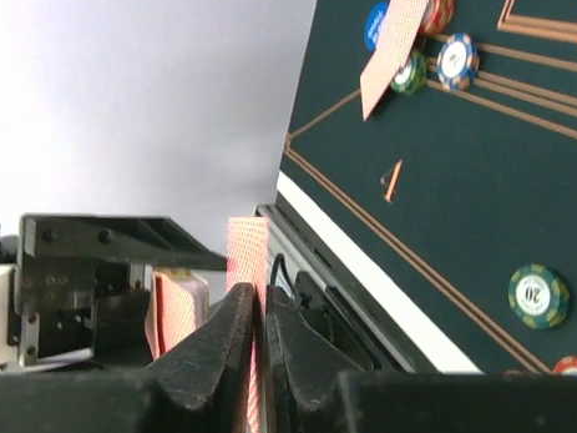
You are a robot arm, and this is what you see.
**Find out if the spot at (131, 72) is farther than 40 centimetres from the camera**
Yep

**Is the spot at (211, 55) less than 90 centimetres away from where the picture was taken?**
Yep

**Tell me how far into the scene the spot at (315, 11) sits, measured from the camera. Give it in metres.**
Its depth is about 0.673 metres.

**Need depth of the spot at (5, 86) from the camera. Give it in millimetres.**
Around 609 millimetres.

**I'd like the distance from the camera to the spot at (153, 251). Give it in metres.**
It's 0.296 metres away.

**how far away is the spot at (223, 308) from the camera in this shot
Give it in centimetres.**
The camera is 11.5 centimetres from the spot at (223, 308).

